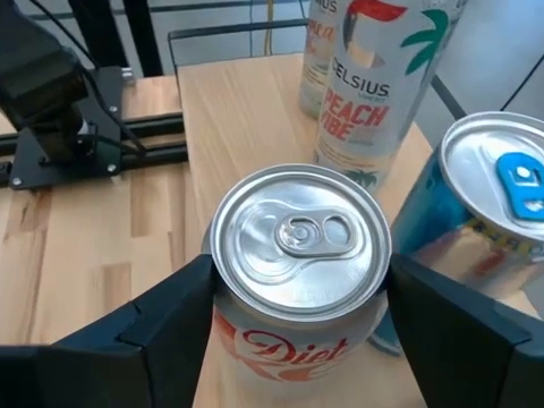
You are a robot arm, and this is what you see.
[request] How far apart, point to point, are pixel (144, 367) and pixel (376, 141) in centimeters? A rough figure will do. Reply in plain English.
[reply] approx 20 cm
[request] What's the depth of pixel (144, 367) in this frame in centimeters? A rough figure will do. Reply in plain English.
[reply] I'd estimate 6 cm.
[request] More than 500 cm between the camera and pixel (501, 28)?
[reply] nope
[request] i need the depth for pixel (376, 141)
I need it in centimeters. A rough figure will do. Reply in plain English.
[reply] 23 cm, roughly.
